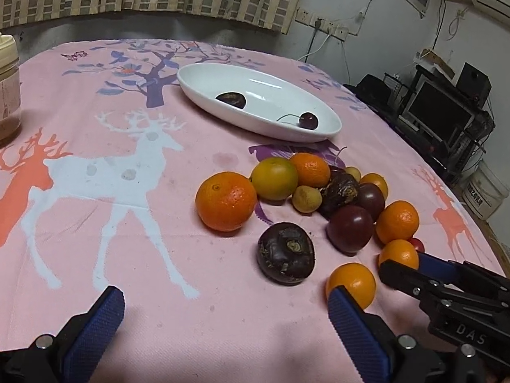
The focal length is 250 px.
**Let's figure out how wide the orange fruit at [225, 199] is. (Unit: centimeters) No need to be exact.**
About 4 cm across.

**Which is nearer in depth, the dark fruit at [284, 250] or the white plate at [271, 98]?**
Looks like the dark fruit.

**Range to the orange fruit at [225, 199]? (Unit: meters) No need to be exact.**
0.17 m, roughly.

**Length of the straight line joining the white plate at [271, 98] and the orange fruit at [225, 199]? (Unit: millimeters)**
approx 321 mm

